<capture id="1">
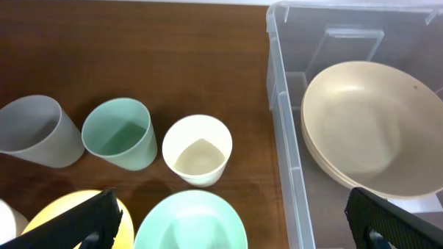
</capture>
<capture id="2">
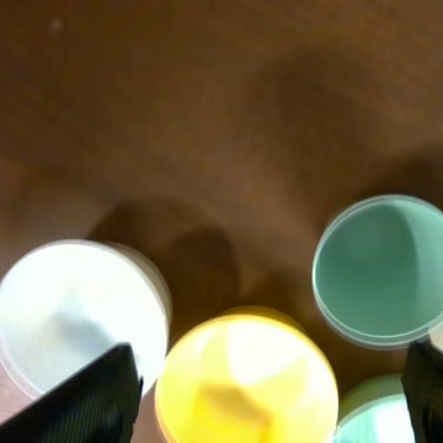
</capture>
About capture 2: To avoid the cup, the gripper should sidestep left.
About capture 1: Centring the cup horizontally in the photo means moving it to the right.
